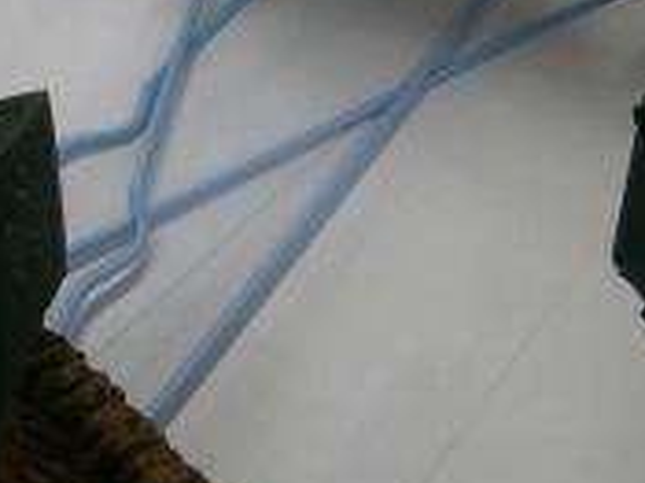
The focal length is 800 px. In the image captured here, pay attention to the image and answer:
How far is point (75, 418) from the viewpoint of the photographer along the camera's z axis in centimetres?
9.4

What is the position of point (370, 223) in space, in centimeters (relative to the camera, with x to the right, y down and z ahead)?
(1.6, -0.6, 26.7)

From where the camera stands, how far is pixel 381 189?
27.5 cm

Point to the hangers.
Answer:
(396, 105)

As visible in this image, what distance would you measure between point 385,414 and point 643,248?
135mm

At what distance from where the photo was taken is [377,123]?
29.1 cm

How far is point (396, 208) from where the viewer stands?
0.272m

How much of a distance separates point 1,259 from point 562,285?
0.688 ft

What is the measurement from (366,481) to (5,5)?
219 millimetres

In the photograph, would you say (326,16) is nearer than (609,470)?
No

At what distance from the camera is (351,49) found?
1.019 feet

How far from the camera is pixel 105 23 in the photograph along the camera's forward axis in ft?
0.984

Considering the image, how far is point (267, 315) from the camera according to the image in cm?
24.3

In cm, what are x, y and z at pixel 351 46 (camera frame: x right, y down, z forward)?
(1.1, -7.7, 31.2)

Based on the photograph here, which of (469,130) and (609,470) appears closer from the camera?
(609,470)

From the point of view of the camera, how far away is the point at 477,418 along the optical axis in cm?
23.4

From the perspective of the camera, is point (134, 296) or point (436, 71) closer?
point (134, 296)

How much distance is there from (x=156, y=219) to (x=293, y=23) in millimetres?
106
